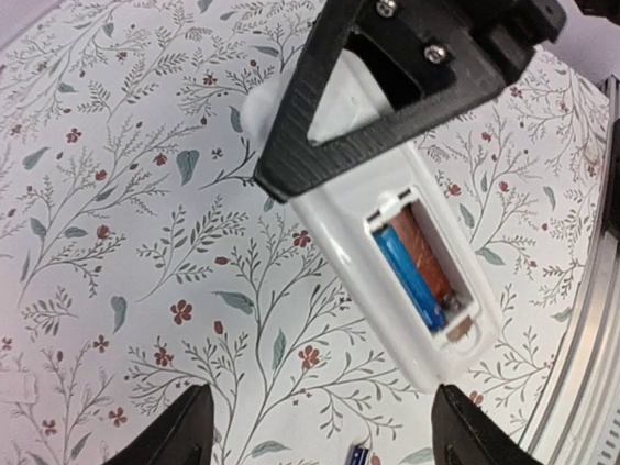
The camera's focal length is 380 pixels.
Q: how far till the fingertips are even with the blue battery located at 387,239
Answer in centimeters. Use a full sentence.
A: The fingertips would draw even with the blue battery located at 387,239 after a forward move of 4.7 centimeters.
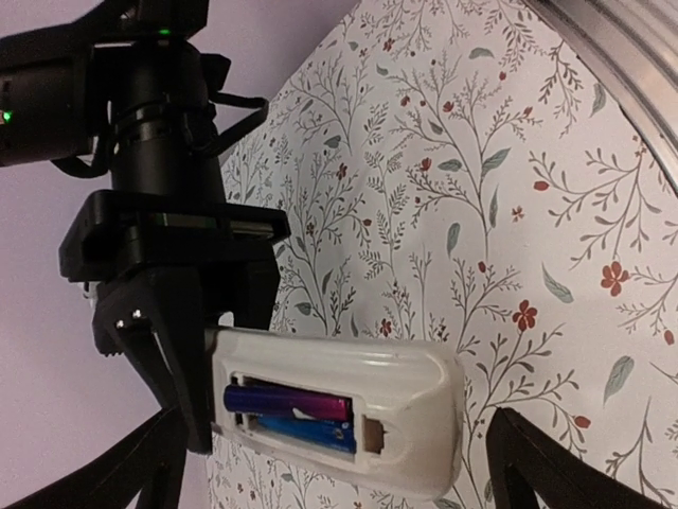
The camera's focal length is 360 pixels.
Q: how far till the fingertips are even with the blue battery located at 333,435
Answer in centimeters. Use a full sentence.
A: The fingertips would draw even with the blue battery located at 333,435 after a forward move of 0.5 centimeters.
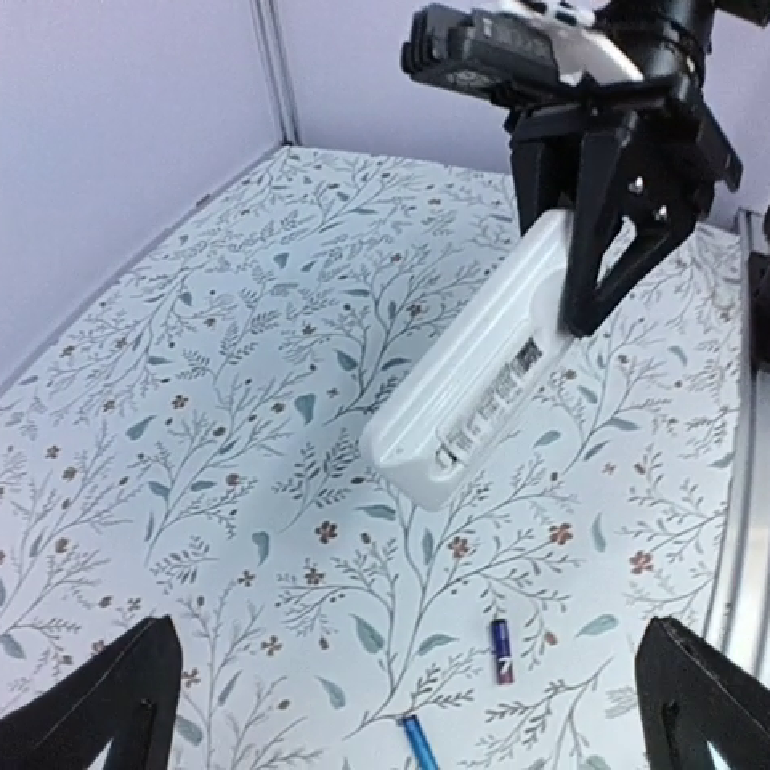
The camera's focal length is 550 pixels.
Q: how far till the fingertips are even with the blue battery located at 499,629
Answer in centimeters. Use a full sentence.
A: The fingertips would draw even with the blue battery located at 499,629 after a forward move of 16.4 centimeters.
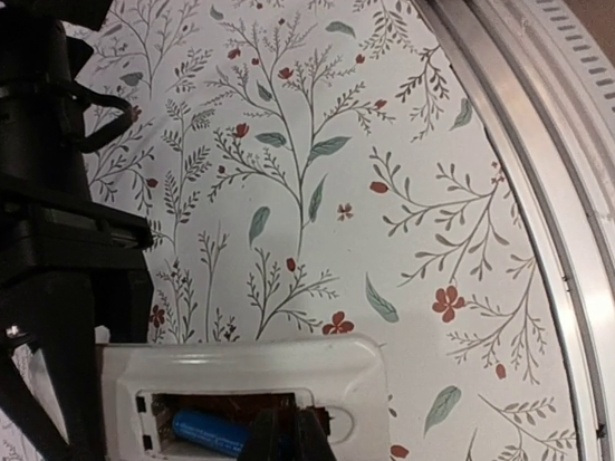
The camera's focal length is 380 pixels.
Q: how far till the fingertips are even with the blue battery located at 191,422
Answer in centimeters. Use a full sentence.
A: The fingertips would draw even with the blue battery located at 191,422 after a forward move of 0.9 centimeters.
